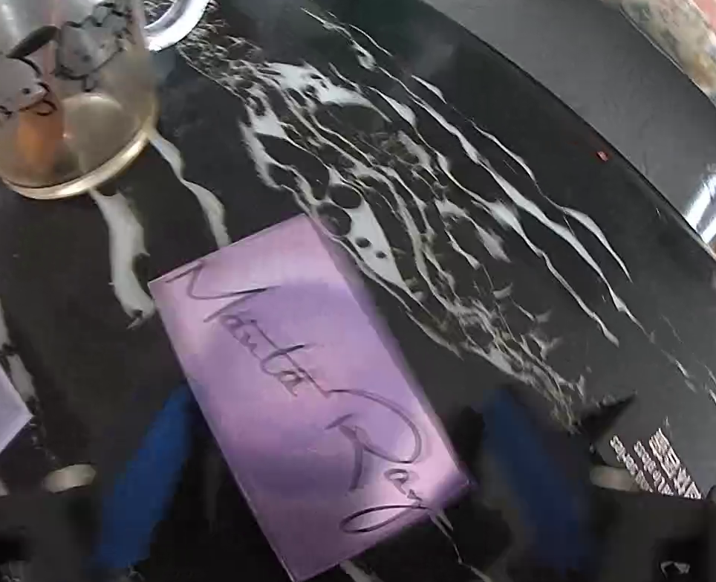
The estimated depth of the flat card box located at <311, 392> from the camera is 11 centimeters.
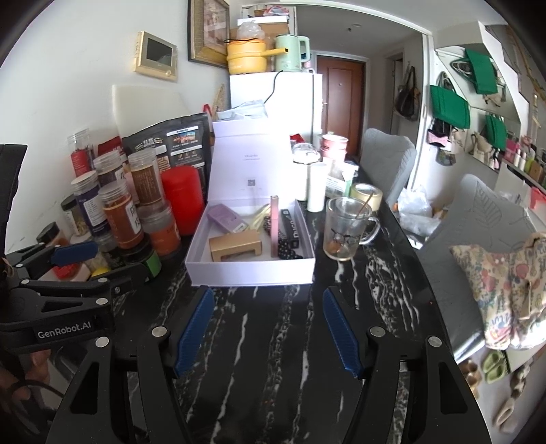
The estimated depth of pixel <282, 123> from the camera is 55 centimeters.
